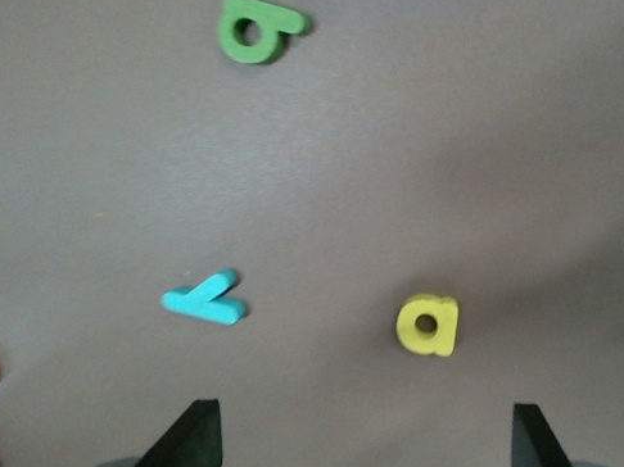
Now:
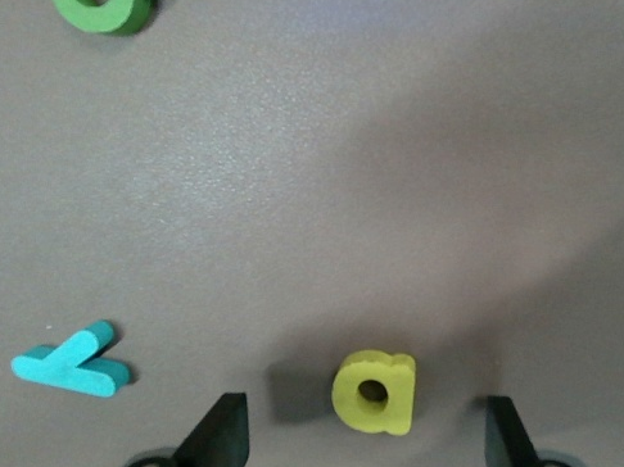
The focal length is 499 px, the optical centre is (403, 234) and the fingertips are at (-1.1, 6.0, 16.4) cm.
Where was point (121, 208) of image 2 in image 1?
[249, 186]
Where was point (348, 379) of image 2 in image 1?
[409, 313]
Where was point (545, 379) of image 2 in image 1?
[552, 316]
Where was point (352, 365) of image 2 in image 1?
[412, 302]
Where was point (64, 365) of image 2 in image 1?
[200, 300]
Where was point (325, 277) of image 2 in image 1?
[395, 240]
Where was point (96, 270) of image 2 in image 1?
[227, 230]
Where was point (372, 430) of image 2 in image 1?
[425, 352]
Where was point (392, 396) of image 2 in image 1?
[441, 326]
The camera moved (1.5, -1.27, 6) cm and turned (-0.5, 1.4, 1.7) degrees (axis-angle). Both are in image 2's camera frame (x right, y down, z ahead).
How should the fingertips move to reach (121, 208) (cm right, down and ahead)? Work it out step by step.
Same point in image 1: (249, 186)
Lens distortion: small
Corrected for the turn = (249, 186) rotated by (0.5, -1.4, -1.7) degrees = (234, 186)
Shift in x = 234 - 121 = 113 px
Pixels from centre = 234 - 403 = -169 px
Depth = (focal length * move right - pixels from centre * move ahead) / shift = (499 * 1.5 - (-169) * 6) / 113 = (748.5 - (-1014)) / 113 = 1762.5 / 113 = 15.6 cm
Right of the camera = (x - centre x) * depth / focal length = (121 - 403) * 15.6 / 499 = -8.8 cm
Down from the camera = (y - centre y) * depth / focal length = (208 - 234) * 15.6 / 499 = -0.8 cm
Offset = (right, down, depth) - fingertips = (-8.8, -0.8, 15.6) - (-1.1, 6.0, 16.4) = (-7.7, -6.8, -0.8) cm
Is that point where the fingertips would close? no
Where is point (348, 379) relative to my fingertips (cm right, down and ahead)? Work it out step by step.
Same point in image 1: (409, 313)
Lens distortion: small
Corrected for the turn = (409, 313) rotated by (0.5, -1.4, -1.7) degrees = (399, 309)
Shift in y = 309 - 379 = -70 px
Pixels from centre = 309 - 234 = 75 px
Depth = (focal length * move down - pixels from centre * move ahead) / shift = (499 * (-1.27) - 75 * 6) / (-70) = (-633.73 - 450) / (-70) = -1083.73 / (-70) = 15.5 cm
Right of the camera = (x - centre x) * depth / focal length = (348 - 403) * 15.5 / 499 = -1.7 cm
Down from the camera = (y - centre y) * depth / focal length = (379 - 234) * 15.5 / 499 = 4.5 cm
Offset = (right, down, depth) - fingertips = (-1.7, 4.5, 15.5) - (-1.1, 6.0, 16.4) = (-0.6, -1.5, -0.9) cm
Is that point where the fingertips would close? maybe
